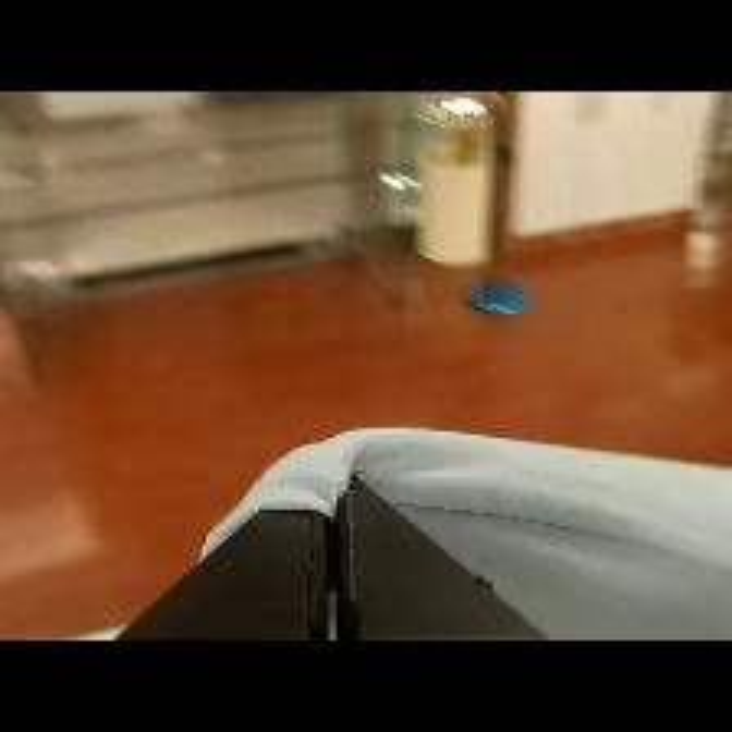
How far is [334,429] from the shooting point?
3.710ft

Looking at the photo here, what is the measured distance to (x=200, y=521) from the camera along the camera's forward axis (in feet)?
3.231

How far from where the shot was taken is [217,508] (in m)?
1.002

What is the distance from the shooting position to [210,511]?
3.275ft
